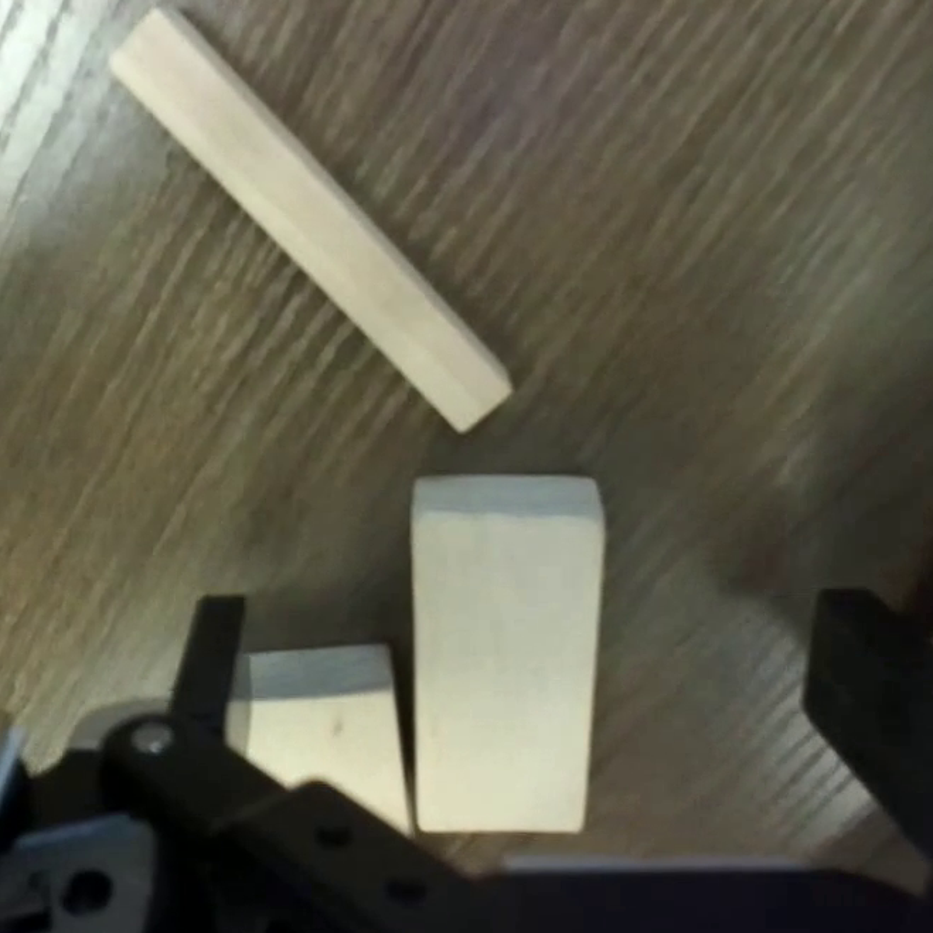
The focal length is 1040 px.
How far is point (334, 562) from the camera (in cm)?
17.1
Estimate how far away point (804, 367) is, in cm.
15.3
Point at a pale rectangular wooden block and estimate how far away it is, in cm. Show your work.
Position in the image: (170, 68)
Edge pixels: (283, 248), (342, 191)
Apparent size = √((342 - 283)² + (248 - 191)²) = 82 px
Physical size ≈ 1.1 cm
Distance from the camera = focal length · physical size / apparent size = 1040 · 1.1 / 82 = 14.0 cm
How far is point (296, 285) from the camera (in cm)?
15.3
